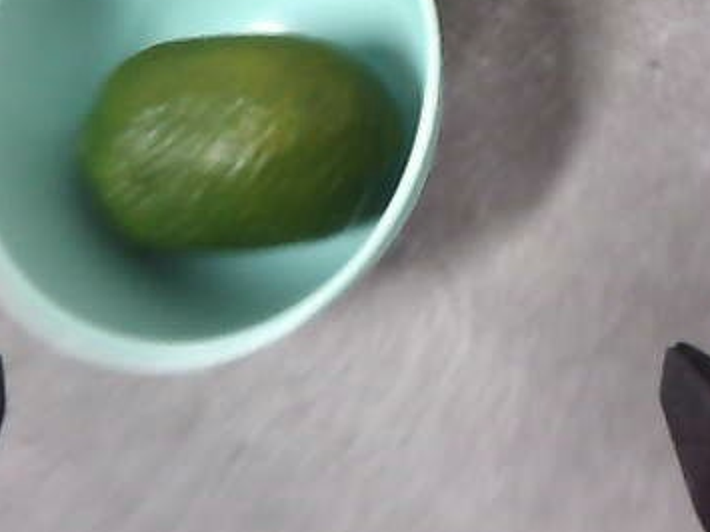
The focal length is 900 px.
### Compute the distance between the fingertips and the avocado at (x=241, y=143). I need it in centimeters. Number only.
8

